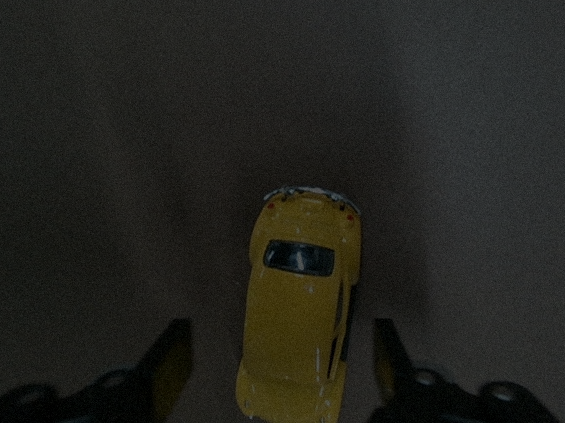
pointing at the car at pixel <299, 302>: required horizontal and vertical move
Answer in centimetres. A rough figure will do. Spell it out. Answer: Right: one centimetre, up: two centimetres
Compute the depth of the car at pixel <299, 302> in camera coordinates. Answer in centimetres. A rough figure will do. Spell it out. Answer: Fourteen centimetres
